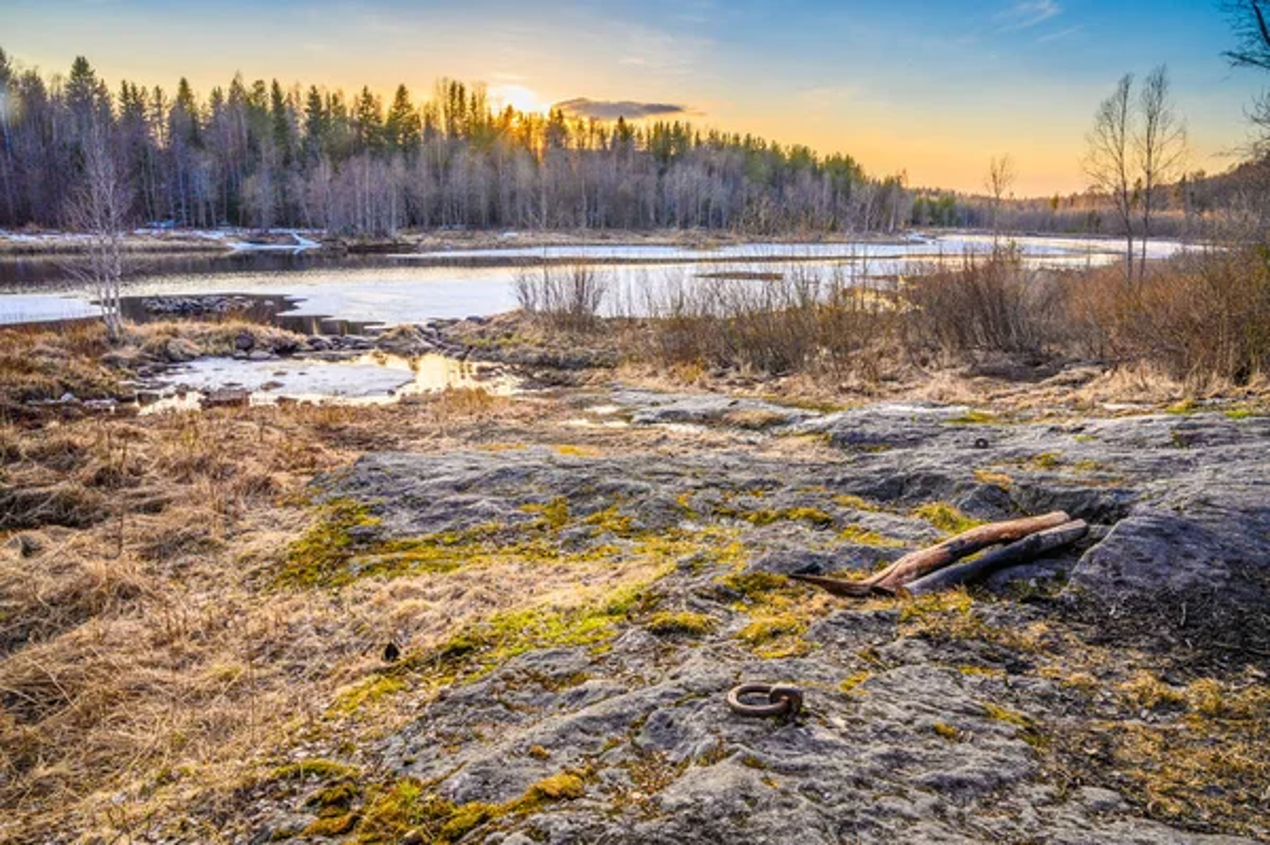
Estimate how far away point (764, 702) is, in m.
2.713
